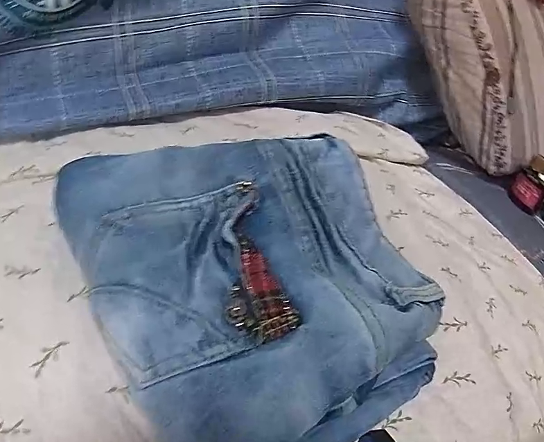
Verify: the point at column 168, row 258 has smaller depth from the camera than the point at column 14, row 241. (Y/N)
Y
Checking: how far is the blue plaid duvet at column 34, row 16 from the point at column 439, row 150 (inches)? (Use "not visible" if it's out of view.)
24.9 inches
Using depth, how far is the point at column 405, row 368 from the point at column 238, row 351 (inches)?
4.9 inches
